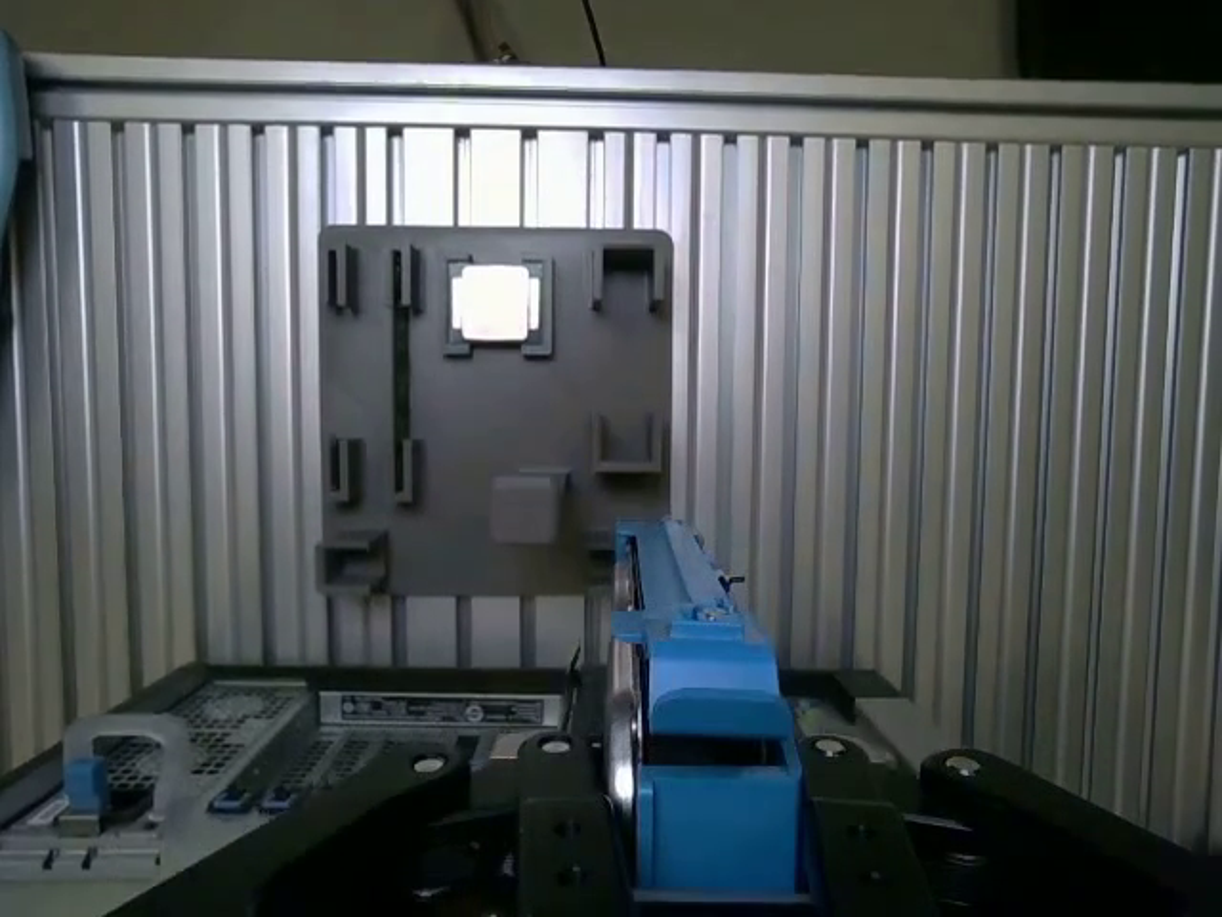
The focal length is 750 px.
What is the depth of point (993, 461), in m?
0.461
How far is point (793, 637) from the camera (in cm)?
46.3
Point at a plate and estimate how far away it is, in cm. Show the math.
Pixel: (499, 409)
Edge pixels: (494, 595), (498, 228)
Size in the image = √((498 - 494)² + (595 - 228)²) = 367 px
Actual size ≈ 21.7 cm
Distance from the camera = focal length × actual size / size in the image = 750 × 21.7 / 367 = 44.3 cm
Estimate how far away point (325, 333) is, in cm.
43.5
